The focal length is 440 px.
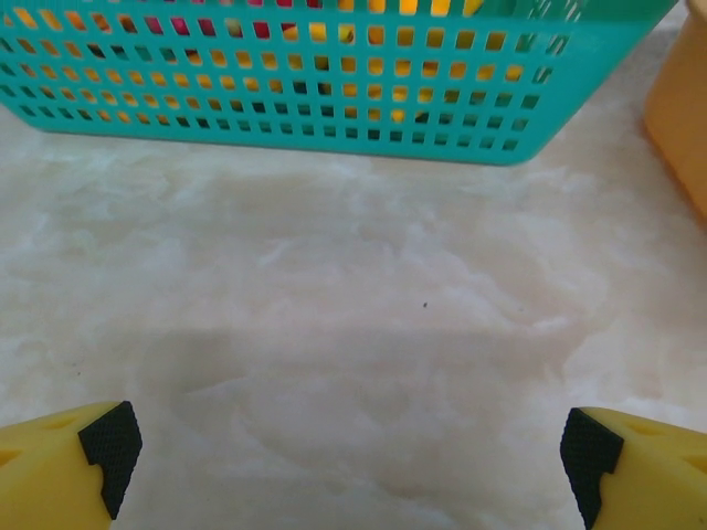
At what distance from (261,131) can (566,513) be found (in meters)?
0.20

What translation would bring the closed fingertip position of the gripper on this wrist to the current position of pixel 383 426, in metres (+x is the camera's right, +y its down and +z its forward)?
(0.012, 0.020, 0.056)

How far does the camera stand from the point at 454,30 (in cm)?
14.9

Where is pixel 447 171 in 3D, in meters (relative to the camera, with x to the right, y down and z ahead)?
(0.052, -0.050, 0.222)

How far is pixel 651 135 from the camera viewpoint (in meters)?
0.23

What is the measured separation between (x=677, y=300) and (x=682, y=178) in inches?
2.69

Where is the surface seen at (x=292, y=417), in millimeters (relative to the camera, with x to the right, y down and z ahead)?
(-19, 52, 152)

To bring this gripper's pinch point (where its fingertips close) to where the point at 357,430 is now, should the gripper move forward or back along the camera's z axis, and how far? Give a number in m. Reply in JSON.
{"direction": "forward", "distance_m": 0.055}

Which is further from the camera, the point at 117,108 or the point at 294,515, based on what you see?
the point at 117,108

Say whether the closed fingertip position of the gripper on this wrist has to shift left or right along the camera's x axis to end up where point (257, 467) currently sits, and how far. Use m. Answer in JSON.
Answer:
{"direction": "left", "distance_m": 0.030}

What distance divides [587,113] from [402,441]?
0.708 ft

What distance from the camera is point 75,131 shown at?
238 millimetres

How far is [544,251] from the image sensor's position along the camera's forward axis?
0.630 feet

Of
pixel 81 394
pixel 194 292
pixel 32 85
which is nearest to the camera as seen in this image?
pixel 81 394

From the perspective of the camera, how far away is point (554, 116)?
185 mm

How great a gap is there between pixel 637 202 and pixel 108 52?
9.78 inches

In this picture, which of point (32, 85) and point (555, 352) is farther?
point (32, 85)

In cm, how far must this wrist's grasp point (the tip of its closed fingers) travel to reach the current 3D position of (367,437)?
5.9

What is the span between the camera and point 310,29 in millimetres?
157

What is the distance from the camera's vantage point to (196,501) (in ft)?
0.45

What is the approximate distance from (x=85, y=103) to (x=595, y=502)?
10.00 inches

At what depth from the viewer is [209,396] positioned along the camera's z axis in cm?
15.6

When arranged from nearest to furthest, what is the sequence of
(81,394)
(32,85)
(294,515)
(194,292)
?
(294,515)
(81,394)
(194,292)
(32,85)

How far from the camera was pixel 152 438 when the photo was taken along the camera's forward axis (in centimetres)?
14.8

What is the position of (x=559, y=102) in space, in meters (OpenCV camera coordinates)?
(0.087, -0.068, 0.176)

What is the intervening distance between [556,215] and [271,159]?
0.14 metres
